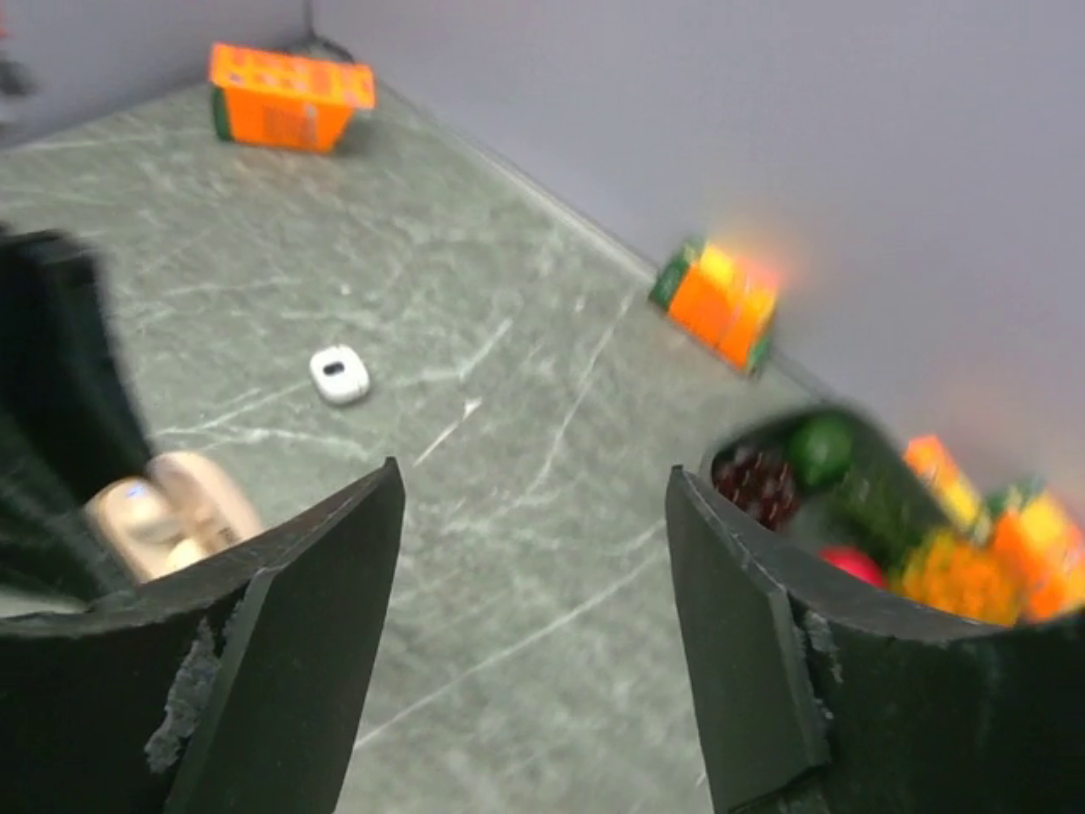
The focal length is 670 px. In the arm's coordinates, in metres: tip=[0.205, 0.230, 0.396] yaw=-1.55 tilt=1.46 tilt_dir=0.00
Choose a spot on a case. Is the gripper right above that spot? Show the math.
Case: at (172, 511)
Where the gripper would land: (404, 728)
Gap right in the picture: about -0.103 m
Gap up in the picture: about 0.024 m
Picture right, in the arm's axes = (cos(yaw), sin(yaw)) = (cos(-1.55), sin(-1.55)) = (0.021, -1.000)
Picture up, in the arm's axes = (-sin(yaw), cos(yaw)) = (1.000, 0.021)
Move = gap right * picture right + gap up * picture up = -0.103 * (0.021, -1.000) + 0.024 * (1.000, 0.021) = (0.022, 0.104) m
New position = tip + move = (0.205, 0.230) + (0.022, 0.104) = (0.227, 0.334) m
Distance to move = sqrt(0.022^2 + 0.104^2) = 0.106 m
Lined up (within 0.02 m)? 0.106 >= 0.02, so no
